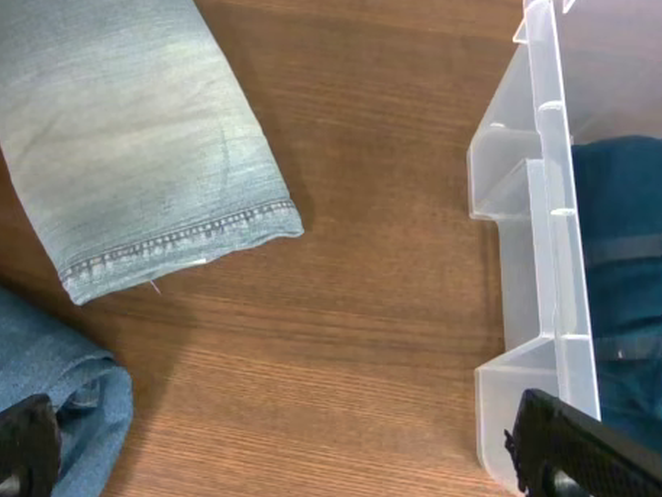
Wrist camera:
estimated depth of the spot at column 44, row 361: 23.1 centimeters.
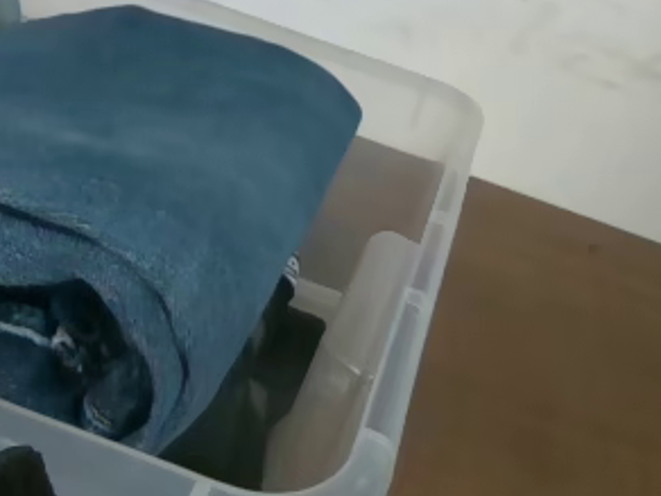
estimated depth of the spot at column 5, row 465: 8.8 centimeters.
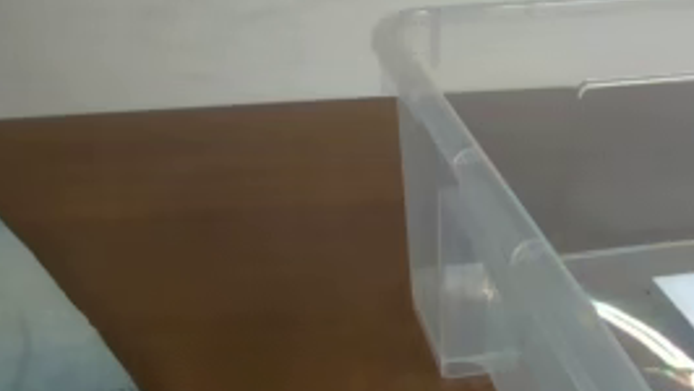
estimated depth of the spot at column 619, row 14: 38.2 centimeters.
